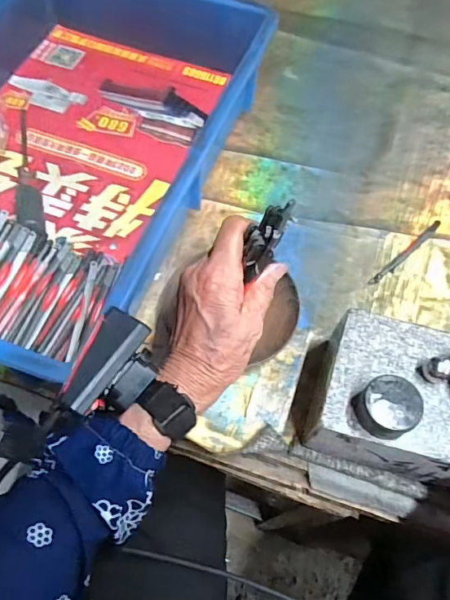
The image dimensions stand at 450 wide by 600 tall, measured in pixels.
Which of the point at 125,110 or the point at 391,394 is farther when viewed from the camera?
the point at 125,110

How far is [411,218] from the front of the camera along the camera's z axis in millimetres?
471

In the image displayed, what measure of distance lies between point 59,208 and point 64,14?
283 millimetres

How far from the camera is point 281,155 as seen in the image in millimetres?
509

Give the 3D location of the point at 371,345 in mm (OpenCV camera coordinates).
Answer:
(105, 34, 333)

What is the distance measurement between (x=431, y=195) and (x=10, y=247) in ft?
1.315

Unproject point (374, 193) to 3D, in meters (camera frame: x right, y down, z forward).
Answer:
(0.151, -0.105, 0.487)

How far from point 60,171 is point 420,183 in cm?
36.3

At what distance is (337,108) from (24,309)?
403mm

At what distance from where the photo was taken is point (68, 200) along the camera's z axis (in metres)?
0.461

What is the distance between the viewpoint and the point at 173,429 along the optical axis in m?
0.283

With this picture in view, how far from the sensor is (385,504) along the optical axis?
33.7 cm

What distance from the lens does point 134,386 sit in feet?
0.889

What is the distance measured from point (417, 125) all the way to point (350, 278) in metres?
0.217

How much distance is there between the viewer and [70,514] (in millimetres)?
241

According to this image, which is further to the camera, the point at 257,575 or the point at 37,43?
the point at 257,575

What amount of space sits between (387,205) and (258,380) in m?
0.231

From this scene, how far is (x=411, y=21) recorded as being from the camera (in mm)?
626

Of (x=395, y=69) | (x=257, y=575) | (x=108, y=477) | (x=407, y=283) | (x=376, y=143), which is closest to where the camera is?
(x=108, y=477)

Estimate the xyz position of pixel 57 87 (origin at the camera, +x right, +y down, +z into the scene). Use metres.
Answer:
(-0.183, -0.228, 0.538)

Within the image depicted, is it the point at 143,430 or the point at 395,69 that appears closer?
the point at 143,430

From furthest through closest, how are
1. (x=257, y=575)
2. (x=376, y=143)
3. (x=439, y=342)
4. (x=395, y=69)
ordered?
1. (x=257, y=575)
2. (x=395, y=69)
3. (x=376, y=143)
4. (x=439, y=342)

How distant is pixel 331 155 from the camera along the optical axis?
0.515 m
